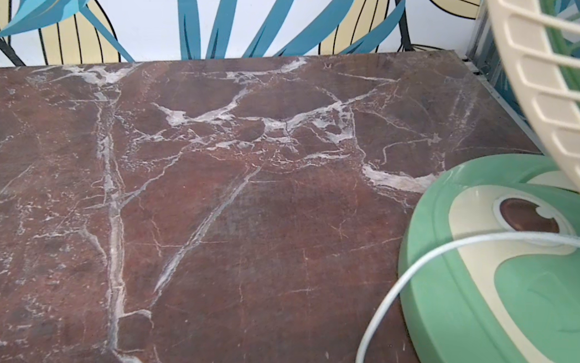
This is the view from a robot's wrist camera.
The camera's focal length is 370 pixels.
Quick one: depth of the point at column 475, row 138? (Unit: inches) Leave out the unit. 12.5
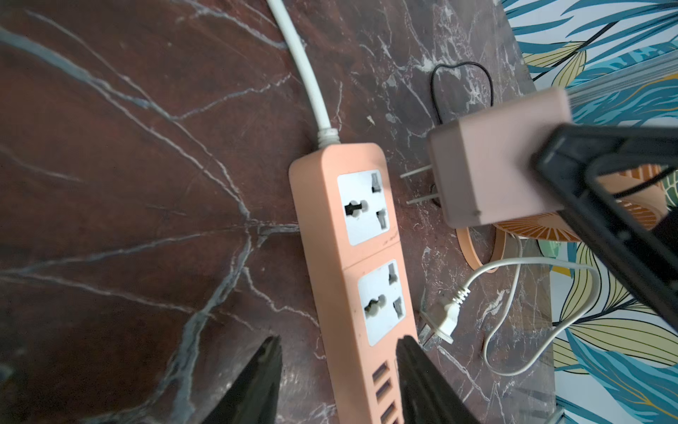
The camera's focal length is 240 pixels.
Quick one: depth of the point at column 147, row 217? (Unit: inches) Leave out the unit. 3.6
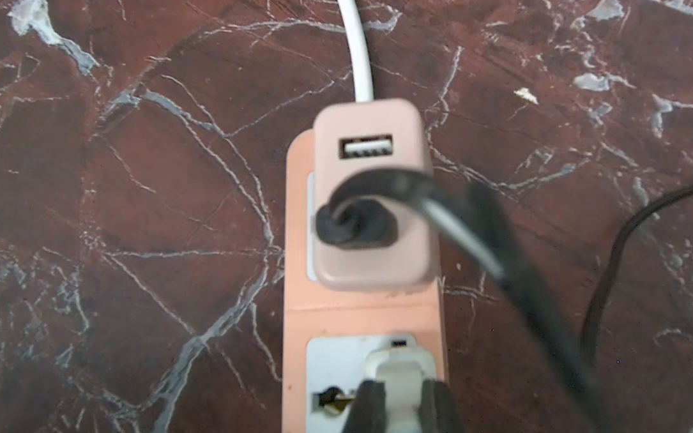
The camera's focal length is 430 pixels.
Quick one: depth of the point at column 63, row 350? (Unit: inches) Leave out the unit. 7.8
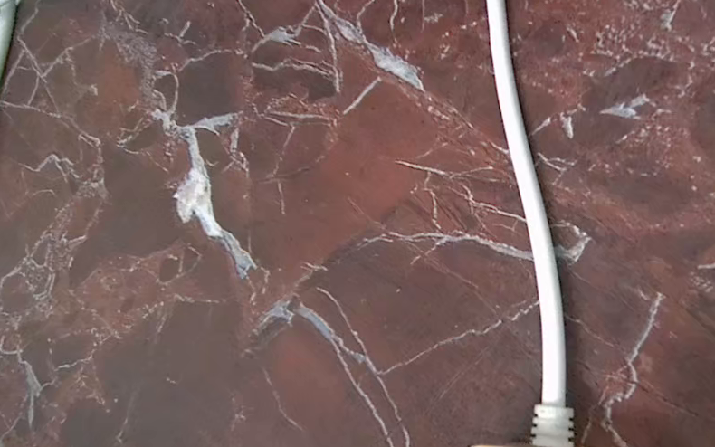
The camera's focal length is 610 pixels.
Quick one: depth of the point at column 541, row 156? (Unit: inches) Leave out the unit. 8.6
